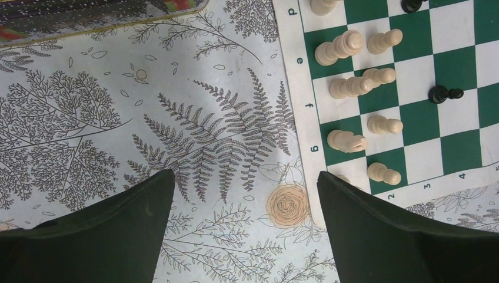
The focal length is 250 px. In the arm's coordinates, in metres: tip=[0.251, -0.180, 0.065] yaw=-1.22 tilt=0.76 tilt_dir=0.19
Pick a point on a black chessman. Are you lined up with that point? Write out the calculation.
Black chessman: at (439, 94)
Going straight down, the gripper lands at: (237, 157)
Gap right in the picture ~ 0.173 m
Gap up in the picture ~ 0.054 m
Picture right, in the arm's axes = (cos(yaw), sin(yaw)) = (cos(-1.22), sin(-1.22)) = (0.344, -0.939)
Picture up, in the arm's axes = (-sin(yaw), cos(yaw)) = (0.939, 0.344)
Move = gap right * picture right + gap up * picture up = 0.173 * (0.344, -0.939) + 0.054 * (0.939, 0.344) = (0.110, -0.144) m
Target = tip + move = (0.251, -0.180) + (0.110, -0.144) = (0.361, -0.324) m
Distance to move = sqrt(0.110**2 + (-0.144)**2) = 0.181 m
Lined up (within 0.02 m)? 0.181 >= 0.02, so no
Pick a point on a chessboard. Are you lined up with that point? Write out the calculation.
Chessboard: at (442, 153)
Going straight down, the gripper lands at: (237, 157)
Gap right in the picture ~ 0.190 m
Gap up in the picture ~ 0.001 m
Picture right, in the arm's axes = (cos(yaw), sin(yaw)) = (cos(-1.22), sin(-1.22)) = (0.344, -0.939)
Picture up, in the arm's axes = (-sin(yaw), cos(yaw)) = (0.939, 0.344)
Move = gap right * picture right + gap up * picture up = 0.190 * (0.344, -0.939) + 0.001 * (0.939, 0.344) = (0.066, -0.178) m
Target = tip + move = (0.251, -0.180) + (0.066, -0.178) = (0.317, -0.358) m
Distance to move = sqrt(0.066**2 + (-0.178)**2) = 0.190 m
Lined up (within 0.02 m)? 0.190 >= 0.02, so no
